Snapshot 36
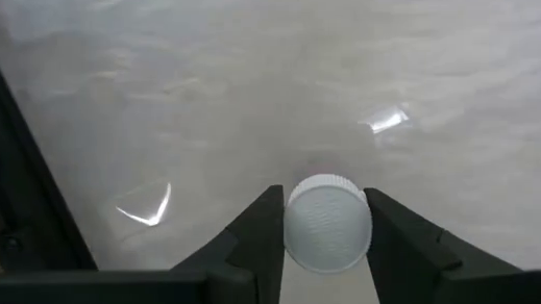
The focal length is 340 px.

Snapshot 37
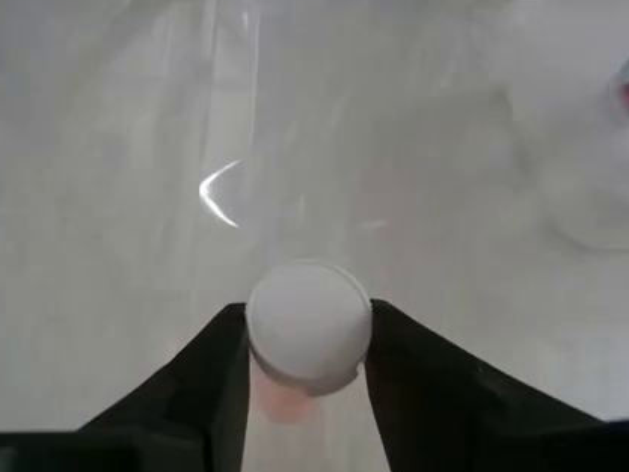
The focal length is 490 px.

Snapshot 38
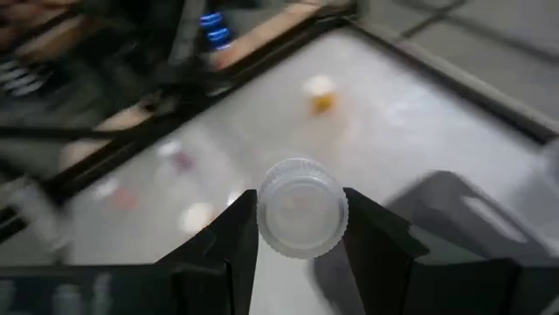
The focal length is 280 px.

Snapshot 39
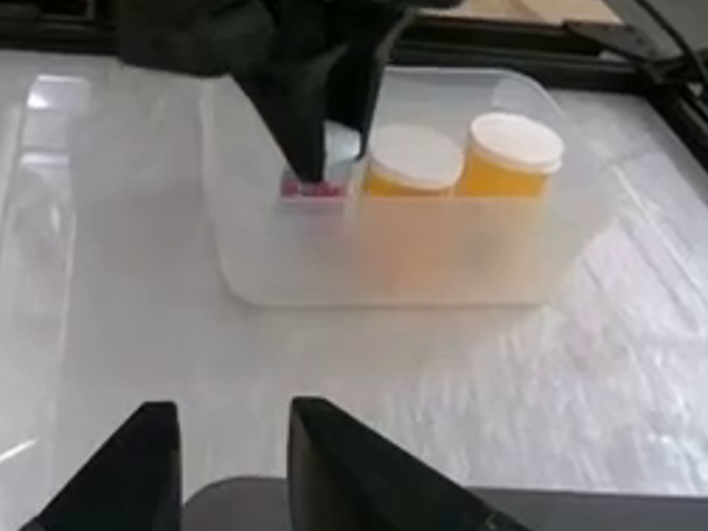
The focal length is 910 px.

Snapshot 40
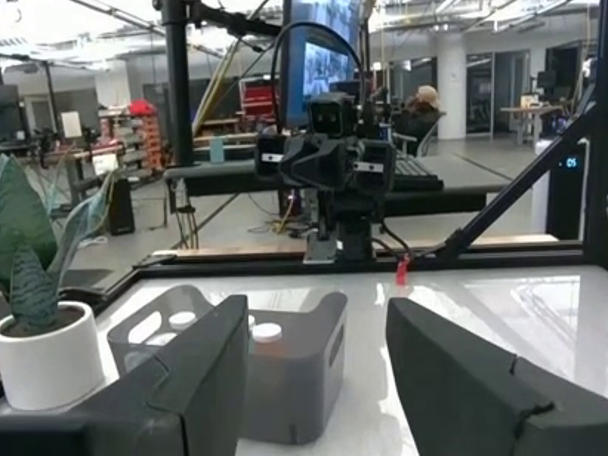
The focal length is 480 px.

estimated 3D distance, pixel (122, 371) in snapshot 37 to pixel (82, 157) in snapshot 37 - 4.0 inches
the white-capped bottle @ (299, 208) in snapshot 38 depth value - 3.6 inches
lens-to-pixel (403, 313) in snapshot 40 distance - 3.8 inches
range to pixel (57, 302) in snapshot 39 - 15.8 inches
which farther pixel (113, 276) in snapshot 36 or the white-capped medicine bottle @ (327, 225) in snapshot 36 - The white-capped medicine bottle @ (327, 225) in snapshot 36
